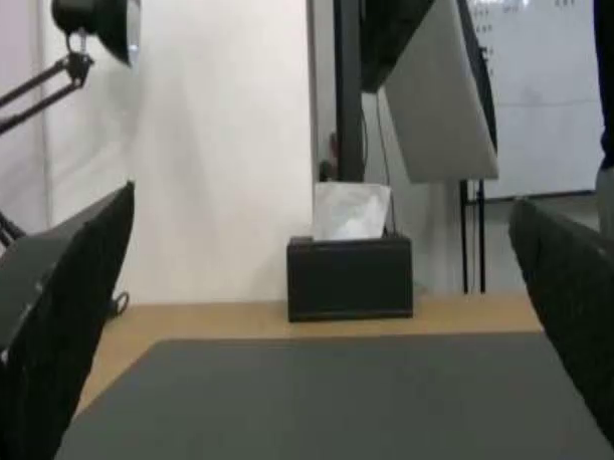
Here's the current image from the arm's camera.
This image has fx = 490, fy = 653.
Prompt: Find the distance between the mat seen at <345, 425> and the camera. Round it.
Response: ~18 inches

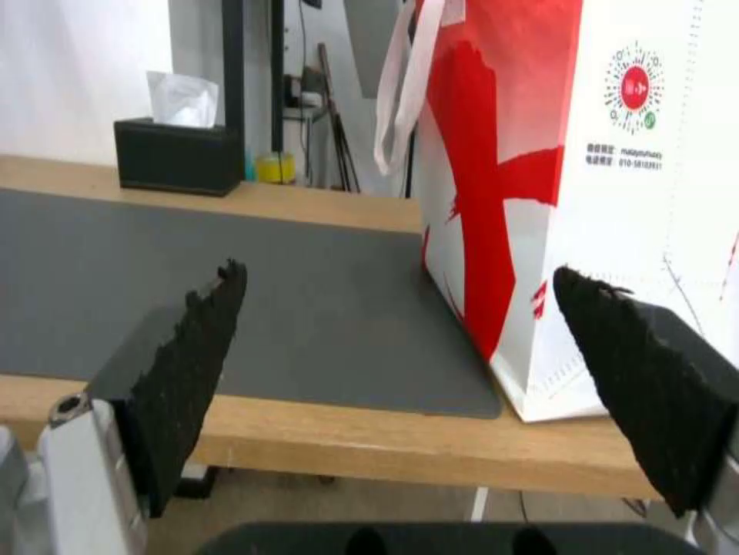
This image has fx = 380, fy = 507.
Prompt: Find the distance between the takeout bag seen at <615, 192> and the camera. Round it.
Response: ~10 inches

